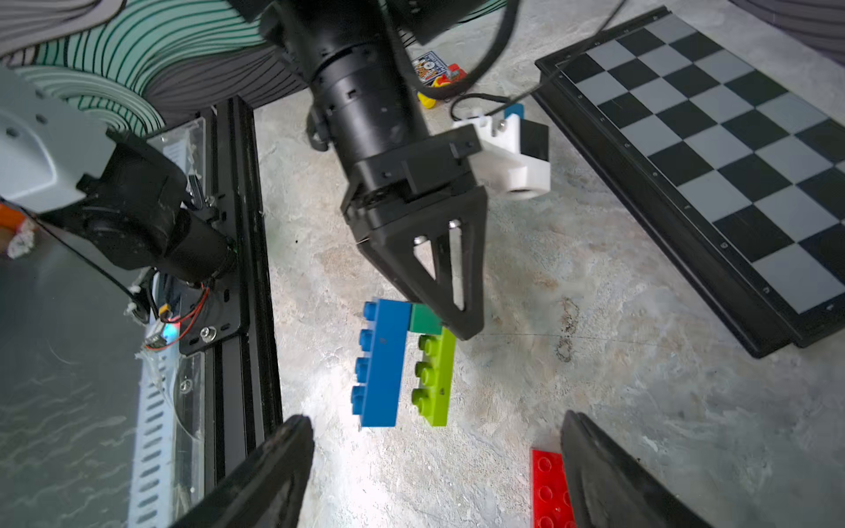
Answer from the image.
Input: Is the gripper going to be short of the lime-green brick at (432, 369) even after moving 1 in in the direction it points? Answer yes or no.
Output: yes
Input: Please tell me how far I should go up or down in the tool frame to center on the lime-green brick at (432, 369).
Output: down: 1.6 in
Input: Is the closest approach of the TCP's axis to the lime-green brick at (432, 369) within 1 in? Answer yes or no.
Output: no
